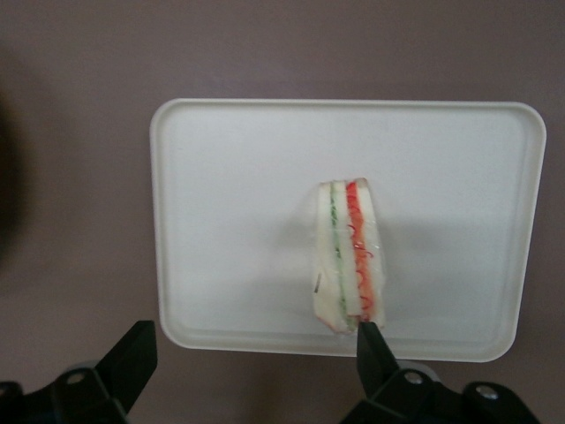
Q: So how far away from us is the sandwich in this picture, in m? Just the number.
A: 0.32
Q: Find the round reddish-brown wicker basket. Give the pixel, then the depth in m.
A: Not in view.
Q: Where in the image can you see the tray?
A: (238, 202)
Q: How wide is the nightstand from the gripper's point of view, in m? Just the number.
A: No nightstand visible.
